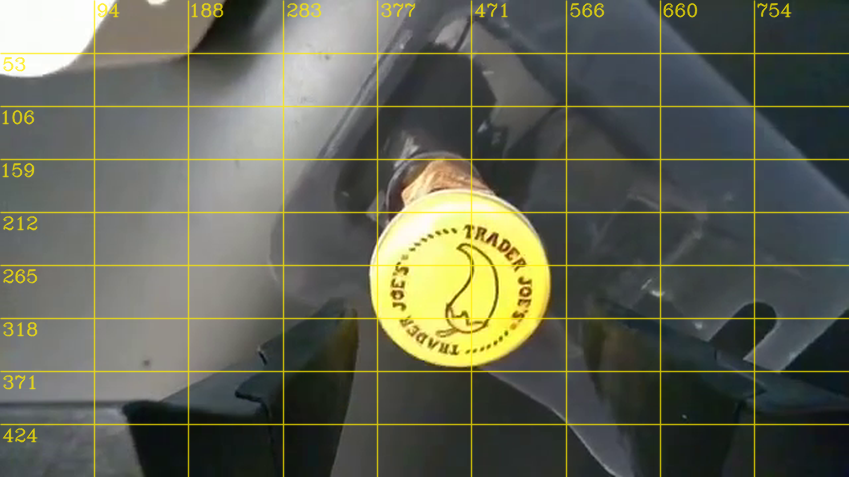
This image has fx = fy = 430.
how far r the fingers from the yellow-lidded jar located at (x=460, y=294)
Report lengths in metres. 0.007
